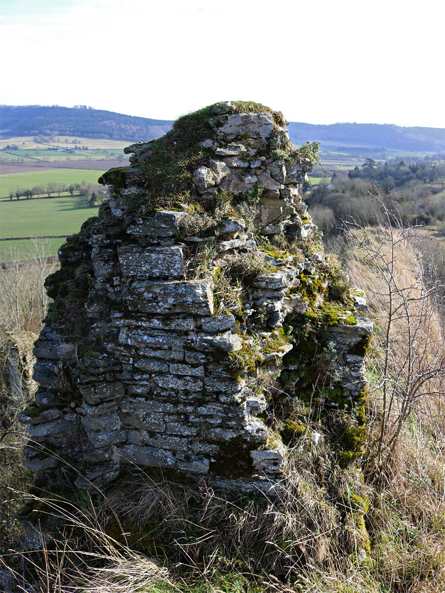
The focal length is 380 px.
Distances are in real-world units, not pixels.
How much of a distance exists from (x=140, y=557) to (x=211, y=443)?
1426 millimetres

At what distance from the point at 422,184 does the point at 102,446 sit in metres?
52.5

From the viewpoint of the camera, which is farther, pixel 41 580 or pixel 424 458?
pixel 424 458

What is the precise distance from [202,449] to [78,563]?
75.4 inches

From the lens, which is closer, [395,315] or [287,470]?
[287,470]

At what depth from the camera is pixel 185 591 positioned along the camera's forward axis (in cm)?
399

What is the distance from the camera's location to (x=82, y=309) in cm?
520

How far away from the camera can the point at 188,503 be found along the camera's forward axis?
4.64 metres

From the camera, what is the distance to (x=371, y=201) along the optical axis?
26.6 metres

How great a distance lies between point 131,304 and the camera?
464cm

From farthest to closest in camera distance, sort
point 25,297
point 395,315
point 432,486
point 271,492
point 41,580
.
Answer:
1. point 25,297
2. point 395,315
3. point 432,486
4. point 271,492
5. point 41,580

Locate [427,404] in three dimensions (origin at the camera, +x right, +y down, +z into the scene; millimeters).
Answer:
(4885, 2583, 8992)

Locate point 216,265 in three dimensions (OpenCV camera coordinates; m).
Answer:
(-0.08, -0.41, 4.97)

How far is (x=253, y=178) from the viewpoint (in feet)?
18.9

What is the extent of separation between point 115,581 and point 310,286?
4535mm

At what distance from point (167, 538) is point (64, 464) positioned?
1755 millimetres

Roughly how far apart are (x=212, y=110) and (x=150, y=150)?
1151 mm

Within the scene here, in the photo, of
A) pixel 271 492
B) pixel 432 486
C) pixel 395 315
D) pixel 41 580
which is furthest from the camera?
pixel 395 315

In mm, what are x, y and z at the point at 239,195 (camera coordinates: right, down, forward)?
(261, -1526, 5688)

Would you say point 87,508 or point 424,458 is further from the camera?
point 424,458

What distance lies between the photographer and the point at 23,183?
61.5m

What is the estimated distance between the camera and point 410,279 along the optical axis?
50.1 ft

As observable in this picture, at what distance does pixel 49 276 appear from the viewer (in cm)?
570
